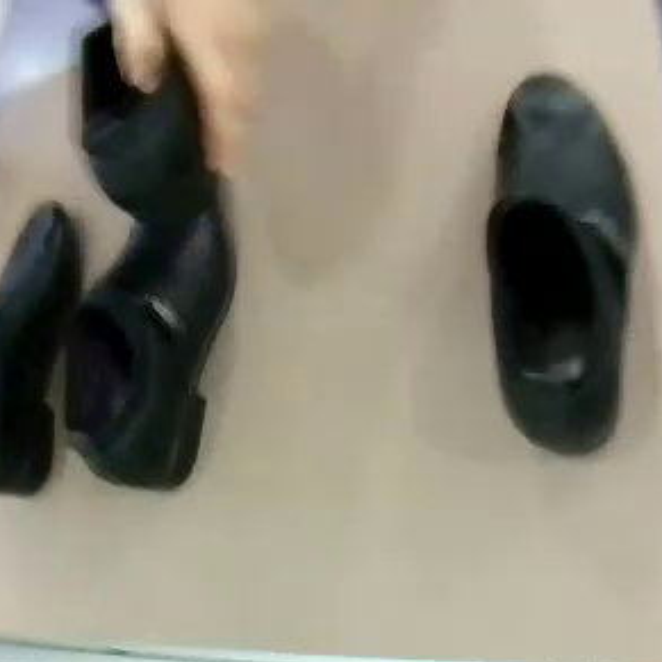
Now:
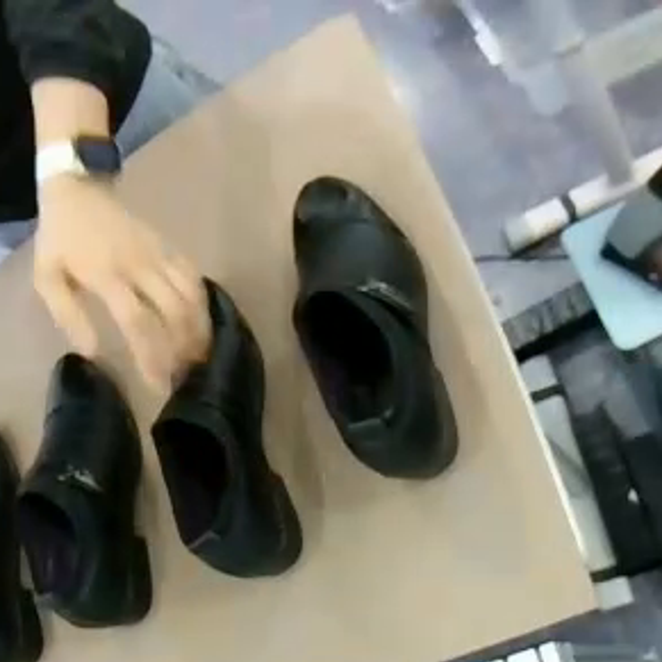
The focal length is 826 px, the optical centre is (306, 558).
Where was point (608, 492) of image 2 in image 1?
out of view
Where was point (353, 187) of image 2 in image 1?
[585, 96]
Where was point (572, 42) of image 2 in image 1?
out of view
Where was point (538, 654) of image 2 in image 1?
out of view
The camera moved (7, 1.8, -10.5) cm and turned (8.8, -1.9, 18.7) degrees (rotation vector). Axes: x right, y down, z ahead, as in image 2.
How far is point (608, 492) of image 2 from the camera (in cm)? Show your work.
In image 1: out of view, so can't triangulate
Estimated depth ≈ 134.5 cm
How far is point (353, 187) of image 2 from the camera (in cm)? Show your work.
In image 1: (585, 96)
Lens distortion: too large to triangulate
Estimated depth ≈ 62.7 cm
